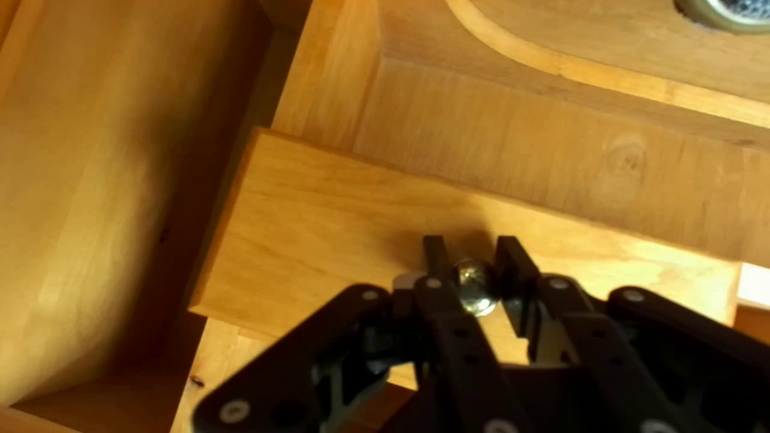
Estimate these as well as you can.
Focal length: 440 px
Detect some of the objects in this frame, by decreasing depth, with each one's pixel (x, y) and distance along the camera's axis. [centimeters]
1. wooden cabinet: [185, 183], 33.1 cm
2. wooden drawer: [301, 224], 18.1 cm

